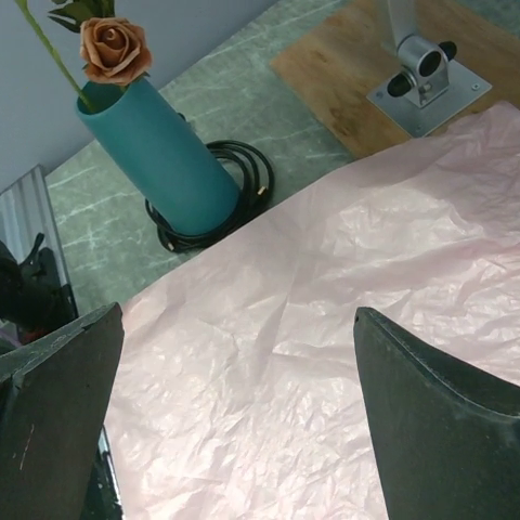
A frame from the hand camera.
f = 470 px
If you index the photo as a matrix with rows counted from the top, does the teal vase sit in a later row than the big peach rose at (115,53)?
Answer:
yes
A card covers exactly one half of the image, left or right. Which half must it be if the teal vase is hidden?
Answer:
left
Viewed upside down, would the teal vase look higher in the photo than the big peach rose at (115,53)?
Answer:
yes
